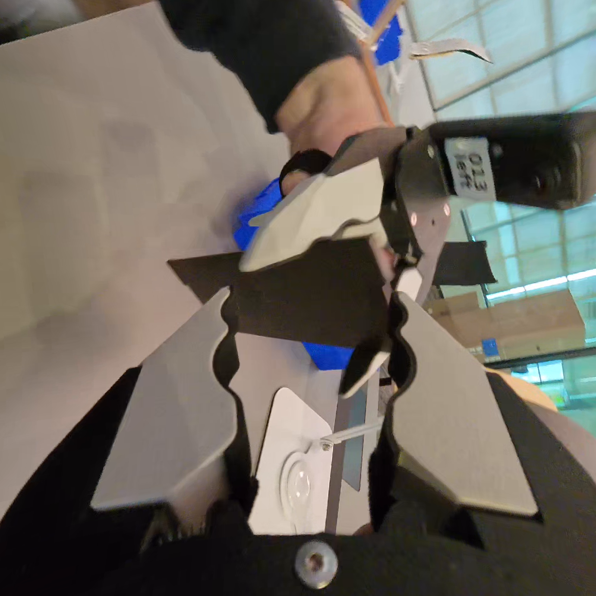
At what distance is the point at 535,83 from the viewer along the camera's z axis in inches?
173.54

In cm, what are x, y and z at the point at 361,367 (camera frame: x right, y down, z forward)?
(3.7, 4.1, 19.5)

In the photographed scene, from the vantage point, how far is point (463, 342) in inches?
147.58

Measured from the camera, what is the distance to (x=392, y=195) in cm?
20.2

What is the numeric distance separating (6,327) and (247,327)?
0.158 meters

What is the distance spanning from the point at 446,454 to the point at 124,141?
40.6cm

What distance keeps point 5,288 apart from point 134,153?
0.191 metres

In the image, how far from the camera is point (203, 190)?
0.451m

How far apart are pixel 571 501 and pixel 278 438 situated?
0.412 metres

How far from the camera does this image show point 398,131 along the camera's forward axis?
0.195 metres

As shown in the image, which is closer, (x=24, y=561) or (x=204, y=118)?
(x=24, y=561)

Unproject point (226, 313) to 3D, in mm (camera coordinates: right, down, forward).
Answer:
(-23, 6, 117)

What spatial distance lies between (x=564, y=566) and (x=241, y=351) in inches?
15.64

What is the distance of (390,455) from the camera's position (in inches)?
2.70

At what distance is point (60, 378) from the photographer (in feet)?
0.837

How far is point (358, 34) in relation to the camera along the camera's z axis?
4.304ft

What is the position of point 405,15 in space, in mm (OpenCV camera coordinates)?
(1258, -3218, 4234)

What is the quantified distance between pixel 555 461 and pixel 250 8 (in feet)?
0.920

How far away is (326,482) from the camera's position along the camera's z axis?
1.637 ft
